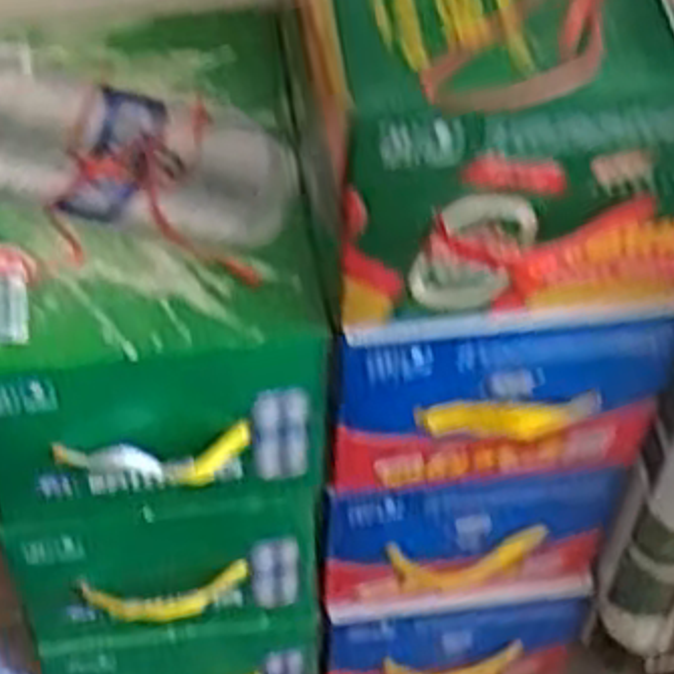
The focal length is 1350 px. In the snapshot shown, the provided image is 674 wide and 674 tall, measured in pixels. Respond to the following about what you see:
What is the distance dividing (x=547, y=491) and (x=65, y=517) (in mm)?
318

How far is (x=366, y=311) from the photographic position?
2.404 feet

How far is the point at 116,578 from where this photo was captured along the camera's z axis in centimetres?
92.3

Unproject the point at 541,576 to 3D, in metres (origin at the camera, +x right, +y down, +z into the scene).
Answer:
(0.155, 0.180, 1.032)

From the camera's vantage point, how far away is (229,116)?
84.3cm

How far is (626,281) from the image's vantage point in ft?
2.43

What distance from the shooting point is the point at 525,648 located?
3.669 ft

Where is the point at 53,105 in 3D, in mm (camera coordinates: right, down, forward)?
(-179, -146, 851)

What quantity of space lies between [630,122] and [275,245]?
22.9cm

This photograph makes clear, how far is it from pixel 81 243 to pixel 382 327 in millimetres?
180

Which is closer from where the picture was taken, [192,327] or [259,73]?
[192,327]

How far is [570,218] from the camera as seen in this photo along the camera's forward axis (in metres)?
0.67

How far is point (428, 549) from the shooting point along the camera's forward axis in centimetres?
96.0

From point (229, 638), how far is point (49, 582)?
0.17 m

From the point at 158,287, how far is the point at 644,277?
0.27 metres

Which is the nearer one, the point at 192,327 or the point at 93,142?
the point at 192,327

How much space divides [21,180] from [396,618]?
1.471 ft

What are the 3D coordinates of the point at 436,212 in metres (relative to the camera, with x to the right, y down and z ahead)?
(0.050, -0.062, 0.670)

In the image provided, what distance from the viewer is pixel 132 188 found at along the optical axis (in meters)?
0.79

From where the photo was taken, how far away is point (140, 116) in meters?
0.85
